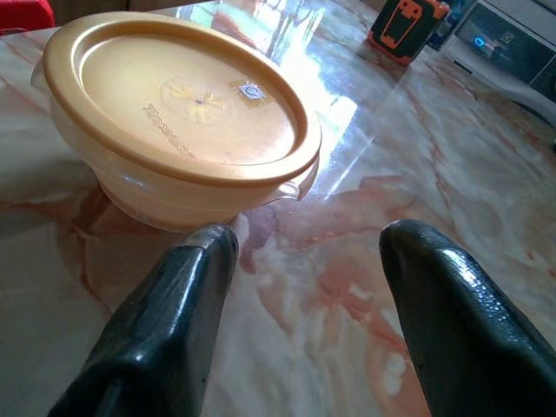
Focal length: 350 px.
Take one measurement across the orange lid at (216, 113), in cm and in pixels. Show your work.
Actual span: about 11.3 cm
Edge pixels: (47, 46), (317, 154)
Apparent span = sqrt((317 - 47)^2 + (154 - 46)^2) = 291 px
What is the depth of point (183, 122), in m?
0.145
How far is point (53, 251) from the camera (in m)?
0.140
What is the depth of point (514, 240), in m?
0.308
